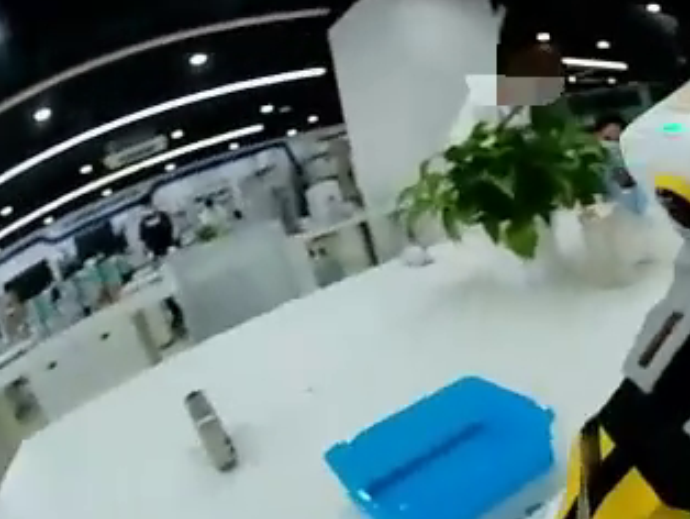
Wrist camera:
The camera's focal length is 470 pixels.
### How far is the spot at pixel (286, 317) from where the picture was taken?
Around 1.069 metres.

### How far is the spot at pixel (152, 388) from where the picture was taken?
Around 0.906 metres.

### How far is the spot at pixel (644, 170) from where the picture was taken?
Around 0.105 metres.

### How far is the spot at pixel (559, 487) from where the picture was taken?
Around 0.305 metres.

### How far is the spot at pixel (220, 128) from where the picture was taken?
Around 5.024 metres.

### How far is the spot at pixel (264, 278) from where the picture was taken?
Around 1.722 metres.

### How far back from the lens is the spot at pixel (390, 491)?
0.369 metres or so.

